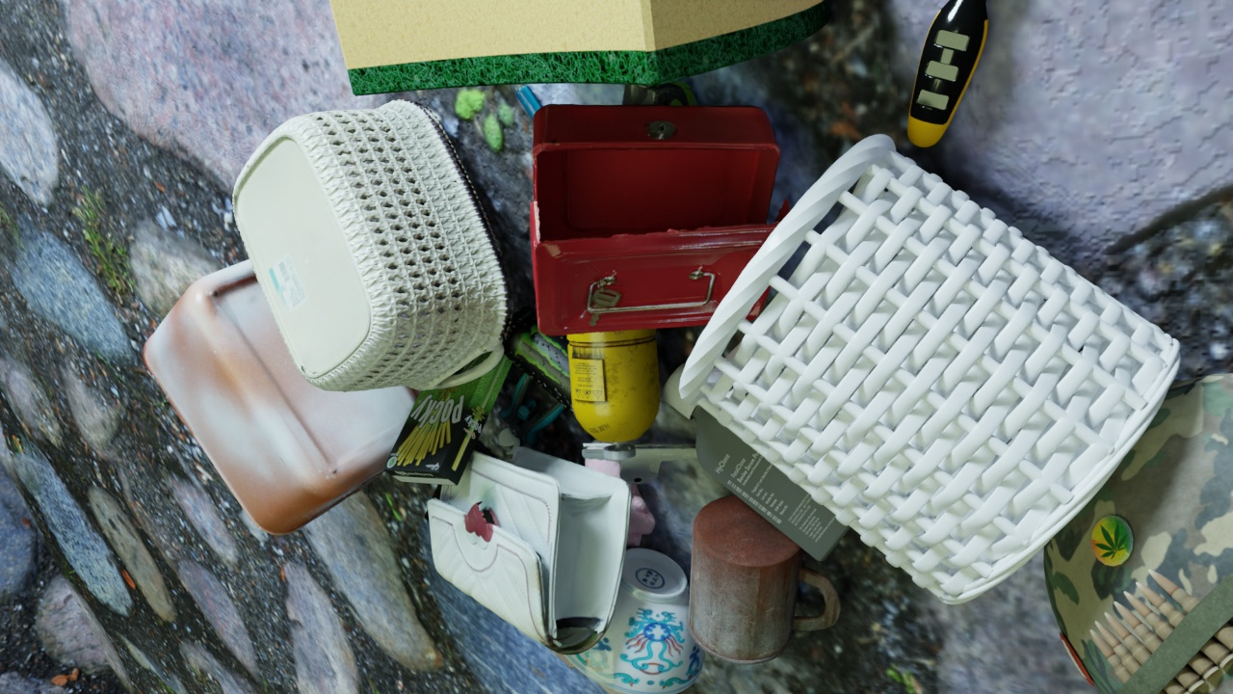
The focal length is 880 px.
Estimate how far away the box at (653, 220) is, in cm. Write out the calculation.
Endpoints: (529, 225), (774, 225)
Physical size ≈ 15.9 cm
Size in pixels = 774 - 529 = 245 px
Depth = focal length × physical size / size in pixels = 880 × 15.9 / 245 = 57.1 cm
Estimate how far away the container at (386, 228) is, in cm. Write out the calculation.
Endpoints: (318, 111), (425, 390)
Physical size ≈ 25.1 cm
Size in pixels = √((425 - 318)² + (390 - 111)²) = 299 px
Depth = focal length × physical size / size in pixels = 880 × 25.1 / 299 = 73.9 cm
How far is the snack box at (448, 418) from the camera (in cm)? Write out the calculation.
Endpoints: (502, 352), (442, 484)
Physical size ≈ 13.3 cm
Size in pixels = √((502 - 442)² + (484 - 352)²) = 145 px
Depth = focal length × physical size / size in pixels = 880 × 13.3 / 145 = 80.7 cm
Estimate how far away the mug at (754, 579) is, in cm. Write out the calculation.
Endpoints: (735, 496), (735, 662)
Physical size ≈ 13.4 cm
Size in pixels = 662 - 496 = 166 px
Depth = focal length × physical size / size in pixels = 880 × 13.4 / 166 = 71.0 cm
